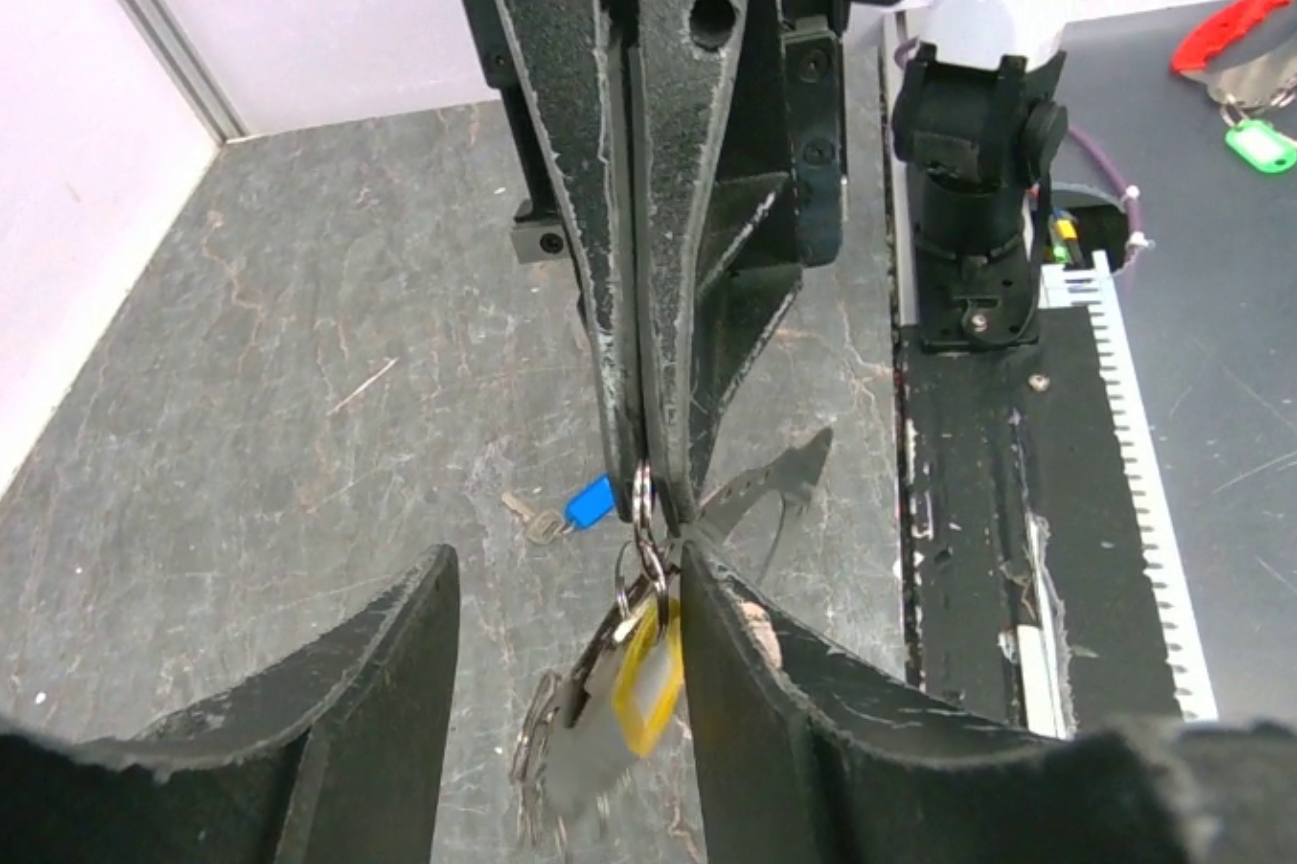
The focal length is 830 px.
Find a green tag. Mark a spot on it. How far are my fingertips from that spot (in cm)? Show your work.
Where the fingertips would meet: pixel (565, 560), depth ~ 14.9 cm
Green tag: pixel (1265, 148), depth ~ 54.5 cm
Forward = object depth - fingertip depth = 54.5 - 14.9 = 39.6 cm
Right of the fingertips ~ 46.0 cm
Down from the fingertips ~ -22.3 cm
Total distance = sqrt(forward**2 + right**2 + down**2) = sqrt(39.6**2 + 46.0**2 + (-22.3)**2) = 64.7 cm
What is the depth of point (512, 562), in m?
0.523
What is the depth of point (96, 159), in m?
0.817
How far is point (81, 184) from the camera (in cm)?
79.7
